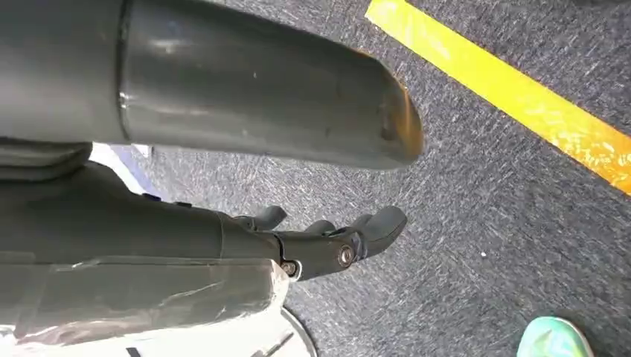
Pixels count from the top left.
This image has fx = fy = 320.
What depth does the camera see the point at x=465, y=217 at? Use a full sentence.
Answer: The point at x=465, y=217 is at a depth of 0.642 m.
Depth to the point at x=296, y=321, please. Use a full sentence.
Answer: The camera's distance to the point at x=296, y=321 comes out to 1.055 m.
Could you estimate how much farther the point at x=342, y=219 is from the camera than the point at x=595, y=53? Use a full sentence.
Answer: Relative to the camera, the point at x=342, y=219 is deeper than the point at x=595, y=53 by 0.381 m.
